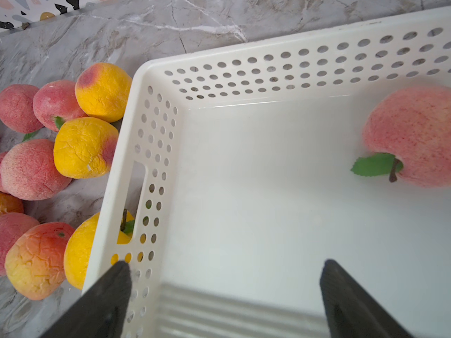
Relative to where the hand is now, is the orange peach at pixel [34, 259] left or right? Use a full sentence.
The lateral correction needed for the orange peach at pixel [34, 259] is to the left.
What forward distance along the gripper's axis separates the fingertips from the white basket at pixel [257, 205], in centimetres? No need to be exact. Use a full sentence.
The forward distance from the fingertips along the approach axis to the white basket at pixel [257, 205] is 12 cm.
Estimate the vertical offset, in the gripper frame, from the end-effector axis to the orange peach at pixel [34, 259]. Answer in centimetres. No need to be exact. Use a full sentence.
In the tool frame, the vertical correction needed to align with the orange peach at pixel [34, 259] is 12 cm down.
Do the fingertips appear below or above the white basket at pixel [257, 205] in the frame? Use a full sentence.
In the frame, the fingertips are below the white basket at pixel [257, 205].
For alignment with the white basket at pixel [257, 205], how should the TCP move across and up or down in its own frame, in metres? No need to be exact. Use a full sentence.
The in-plane displacement from the gripper axis to the white basket at pixel [257, 205] amounts to 0.03 m right and 0.07 m down.
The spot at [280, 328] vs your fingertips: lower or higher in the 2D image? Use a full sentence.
In the 2D image, the spot at [280, 328] appears lower than the fingertips.
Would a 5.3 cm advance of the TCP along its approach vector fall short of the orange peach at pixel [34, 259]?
Yep
